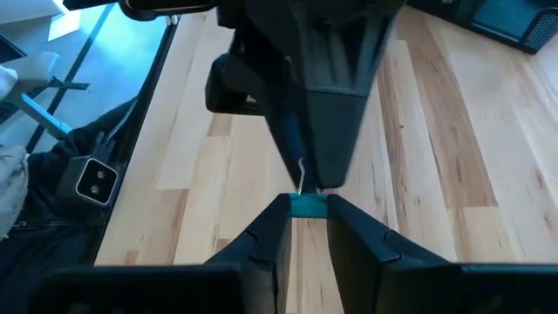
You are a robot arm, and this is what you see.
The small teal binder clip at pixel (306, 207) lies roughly 6 mm from the fingertips.
